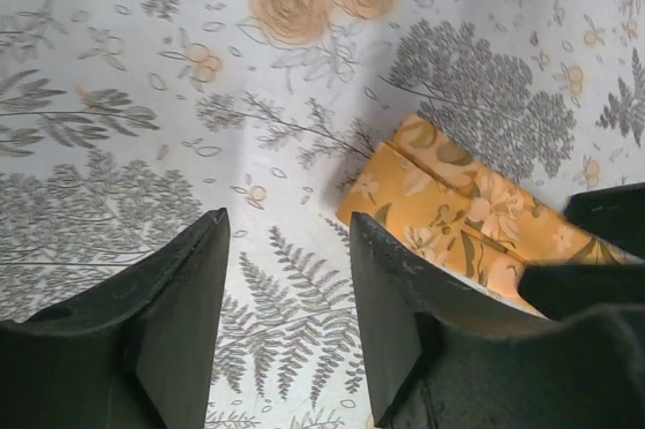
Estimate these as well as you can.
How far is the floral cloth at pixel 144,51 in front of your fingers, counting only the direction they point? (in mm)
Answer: 97 millimeters
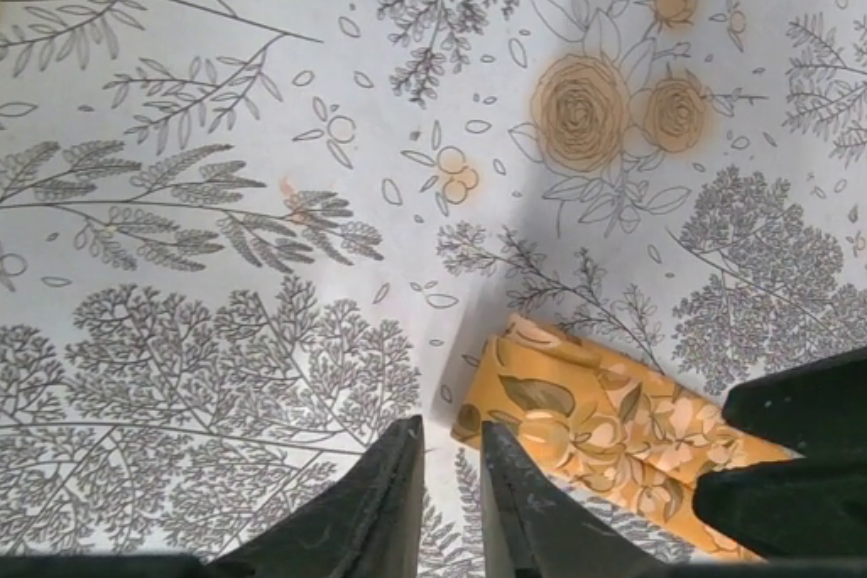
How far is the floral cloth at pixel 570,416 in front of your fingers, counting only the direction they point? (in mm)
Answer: 48 millimeters
